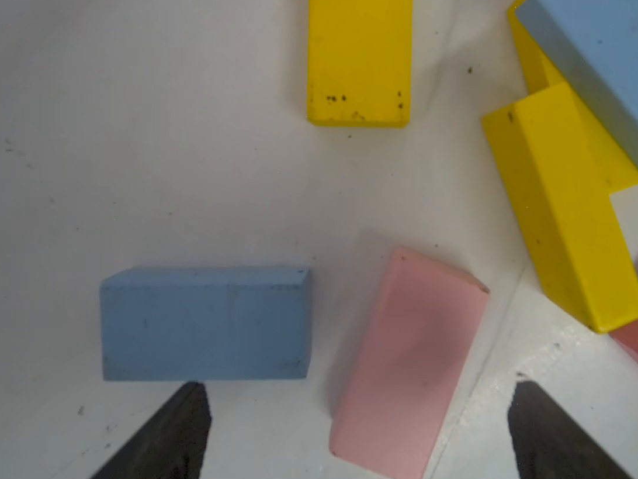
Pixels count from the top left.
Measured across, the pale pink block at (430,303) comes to 3 centimeters.
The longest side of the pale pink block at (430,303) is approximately 6 centimeters.
